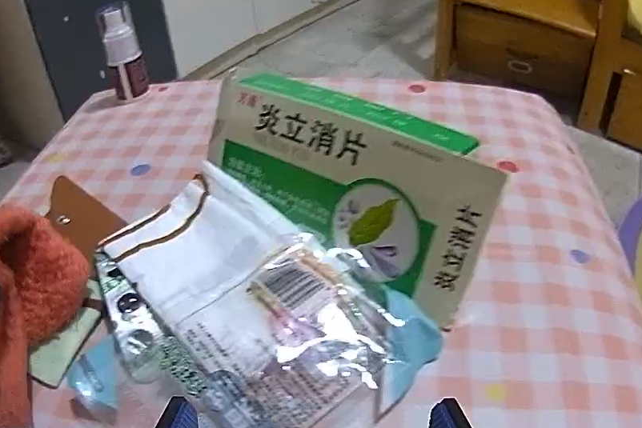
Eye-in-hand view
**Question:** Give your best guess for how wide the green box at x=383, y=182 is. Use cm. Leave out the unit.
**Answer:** 7.5

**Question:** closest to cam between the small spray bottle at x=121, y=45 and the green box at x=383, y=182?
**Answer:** green box

